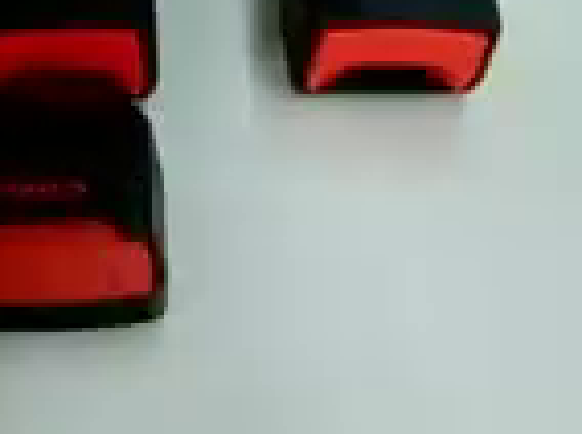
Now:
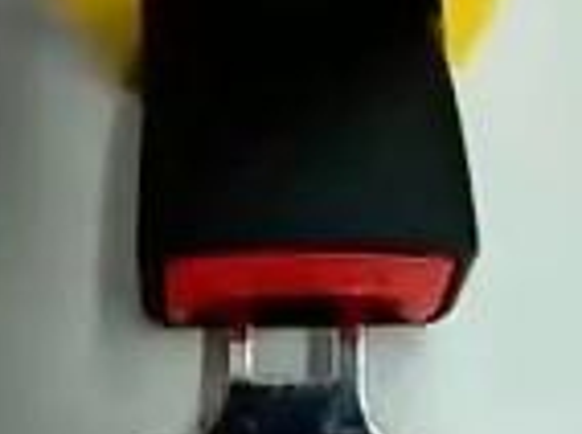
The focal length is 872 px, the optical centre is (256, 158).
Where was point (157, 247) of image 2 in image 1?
[315, 23]
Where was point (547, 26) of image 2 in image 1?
out of view
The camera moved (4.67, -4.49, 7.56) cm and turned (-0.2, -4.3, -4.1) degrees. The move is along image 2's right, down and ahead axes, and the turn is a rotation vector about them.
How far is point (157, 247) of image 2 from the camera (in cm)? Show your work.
Same point in image 1: (315, 23)
Lens distortion: small
With the camera's turn undone = (315, 23) rotated by (0.2, 4.3, 4.1) degrees = (391, 26)
Disparity in x = 391 − 157 = 234 px
Pixels from centre = 391 − 256 = 135 px
Depth = (focal length × move right − pixels from centre × move ahead) / disparity = (872 × 4.67 − 135 × 7.56) / 234 = (4072.24 − 1020.6) / 234 = 3051.64 / 234 = 13.0 cm
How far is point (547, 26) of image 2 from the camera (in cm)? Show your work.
Same point in image 1: out of view, so can't triangulate
Depth ≈ 18.6 cm
